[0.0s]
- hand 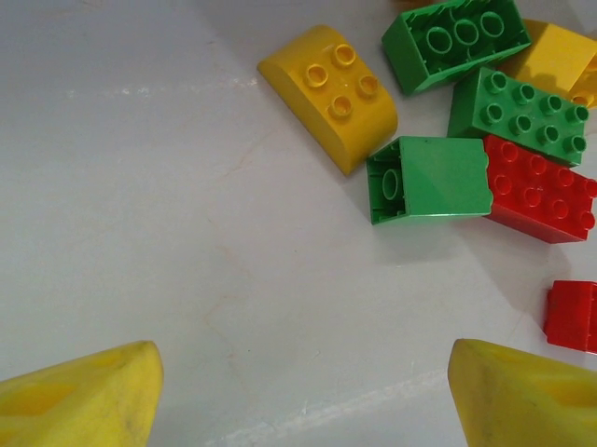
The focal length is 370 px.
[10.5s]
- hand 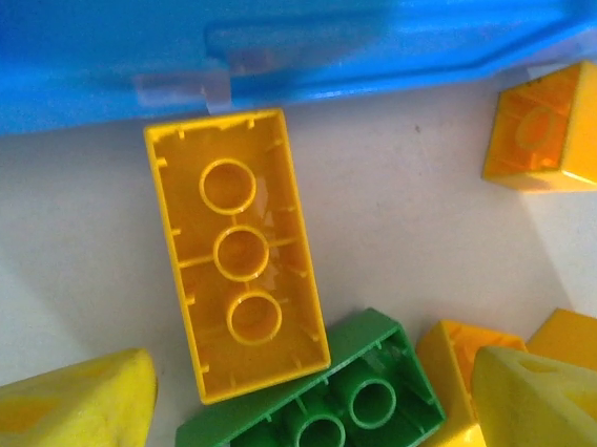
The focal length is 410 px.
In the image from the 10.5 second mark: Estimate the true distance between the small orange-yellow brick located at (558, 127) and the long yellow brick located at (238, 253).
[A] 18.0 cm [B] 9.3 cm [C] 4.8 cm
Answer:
B
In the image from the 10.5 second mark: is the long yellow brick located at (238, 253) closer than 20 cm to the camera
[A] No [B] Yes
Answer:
B
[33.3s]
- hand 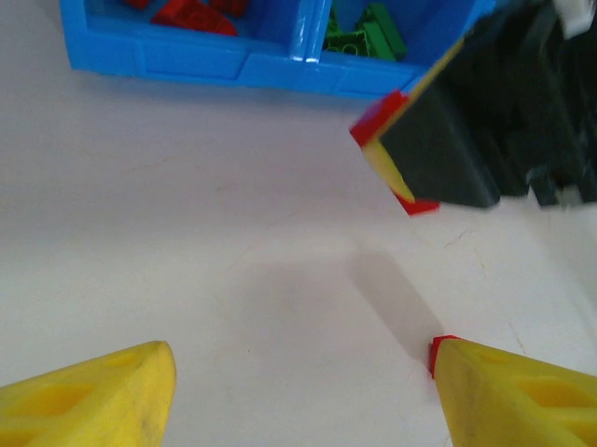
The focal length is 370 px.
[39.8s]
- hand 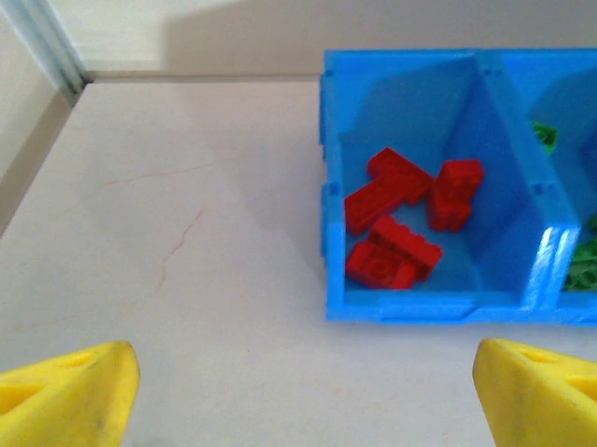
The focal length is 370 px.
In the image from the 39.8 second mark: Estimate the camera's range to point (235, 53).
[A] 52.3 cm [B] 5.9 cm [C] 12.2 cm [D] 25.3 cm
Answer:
A
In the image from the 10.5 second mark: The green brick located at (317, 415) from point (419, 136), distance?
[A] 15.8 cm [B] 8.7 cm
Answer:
B
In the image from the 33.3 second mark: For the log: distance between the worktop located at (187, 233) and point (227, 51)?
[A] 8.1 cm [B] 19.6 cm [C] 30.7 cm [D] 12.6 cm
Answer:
D
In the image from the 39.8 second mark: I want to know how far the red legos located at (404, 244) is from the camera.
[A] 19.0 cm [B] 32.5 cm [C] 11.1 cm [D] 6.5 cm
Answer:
B
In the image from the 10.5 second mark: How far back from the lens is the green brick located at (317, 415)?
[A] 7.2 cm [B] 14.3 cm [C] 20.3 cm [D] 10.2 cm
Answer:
D
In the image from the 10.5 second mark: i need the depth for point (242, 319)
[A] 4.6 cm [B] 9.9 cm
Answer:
B
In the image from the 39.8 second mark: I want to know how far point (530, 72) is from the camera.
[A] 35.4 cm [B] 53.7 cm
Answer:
A
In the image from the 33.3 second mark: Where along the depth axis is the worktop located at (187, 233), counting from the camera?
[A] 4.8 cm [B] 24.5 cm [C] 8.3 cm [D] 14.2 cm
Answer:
B
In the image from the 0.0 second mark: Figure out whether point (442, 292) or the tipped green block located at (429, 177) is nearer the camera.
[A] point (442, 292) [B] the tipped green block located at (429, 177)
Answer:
B
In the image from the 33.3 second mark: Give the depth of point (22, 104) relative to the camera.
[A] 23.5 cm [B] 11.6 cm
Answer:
A
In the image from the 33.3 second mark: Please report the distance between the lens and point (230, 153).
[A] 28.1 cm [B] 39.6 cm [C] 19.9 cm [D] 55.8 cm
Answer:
A
